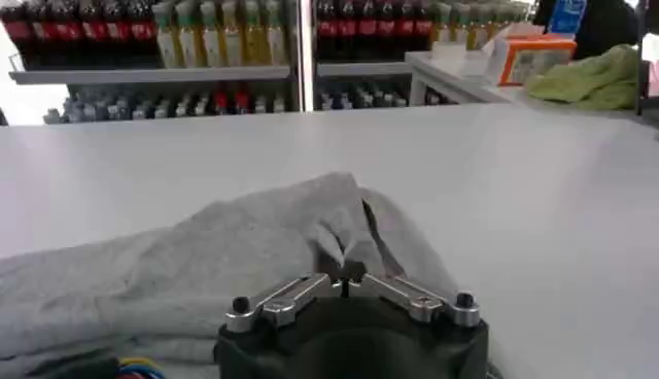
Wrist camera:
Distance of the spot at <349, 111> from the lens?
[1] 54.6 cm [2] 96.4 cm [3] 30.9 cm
1
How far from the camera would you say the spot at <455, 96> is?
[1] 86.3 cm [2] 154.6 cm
1
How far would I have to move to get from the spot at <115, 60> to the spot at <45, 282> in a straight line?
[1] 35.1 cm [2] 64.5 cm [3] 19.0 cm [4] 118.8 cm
4
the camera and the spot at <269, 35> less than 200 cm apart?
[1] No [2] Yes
2
